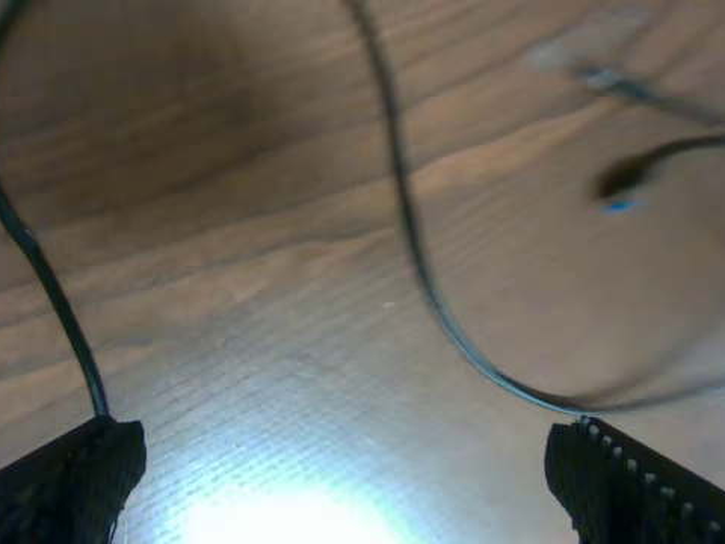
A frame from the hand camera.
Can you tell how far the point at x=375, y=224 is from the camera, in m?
0.213 metres

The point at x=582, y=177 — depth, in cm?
24.9 centimetres

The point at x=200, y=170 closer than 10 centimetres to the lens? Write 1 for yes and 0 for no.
0

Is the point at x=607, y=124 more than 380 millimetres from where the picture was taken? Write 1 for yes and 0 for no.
0

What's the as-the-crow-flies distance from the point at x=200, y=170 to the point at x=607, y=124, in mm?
204 millimetres

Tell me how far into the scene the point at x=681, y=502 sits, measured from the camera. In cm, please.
6.4 centimetres

